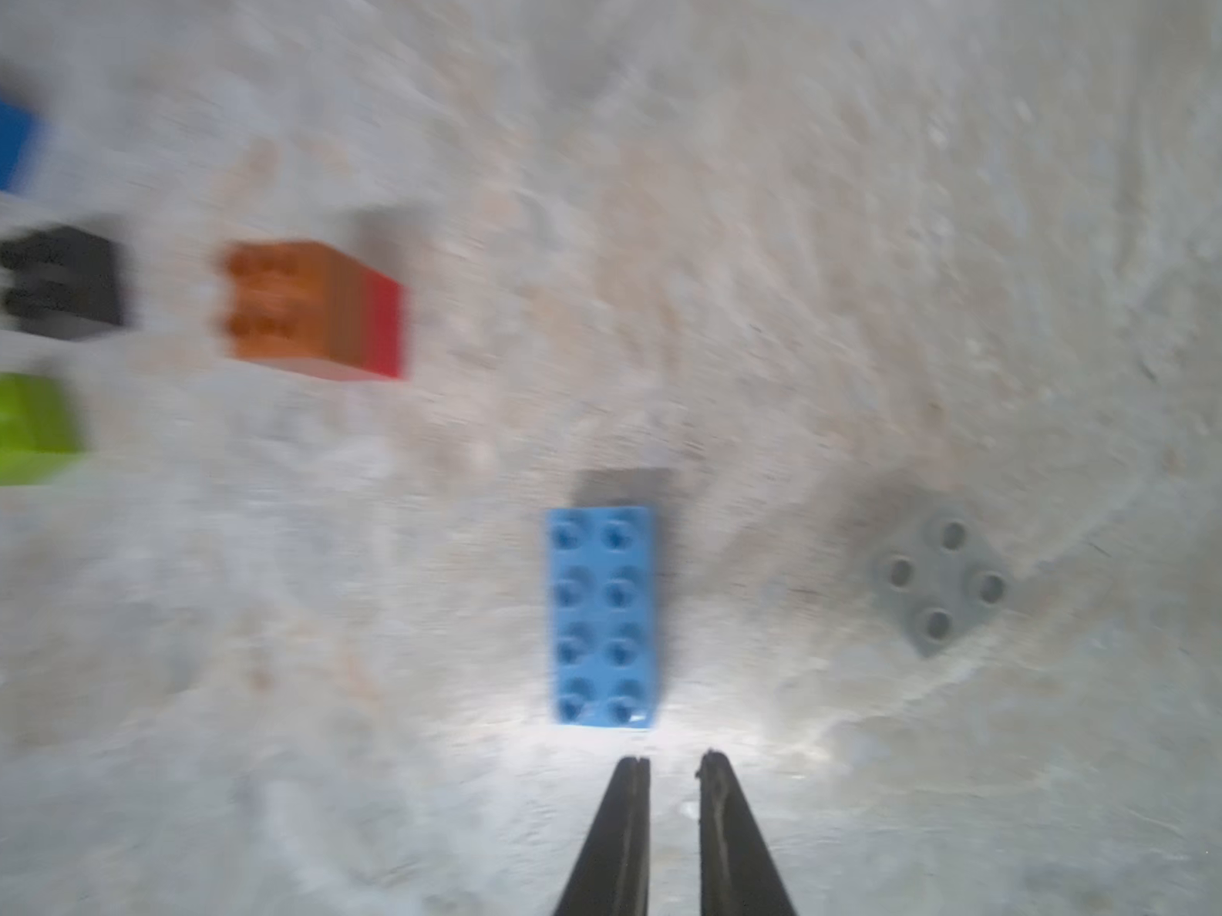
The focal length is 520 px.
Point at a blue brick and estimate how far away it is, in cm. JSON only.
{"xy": [603, 570], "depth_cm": 15.8}
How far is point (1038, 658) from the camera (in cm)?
15.6
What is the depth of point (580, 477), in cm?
18.0
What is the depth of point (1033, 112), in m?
0.154
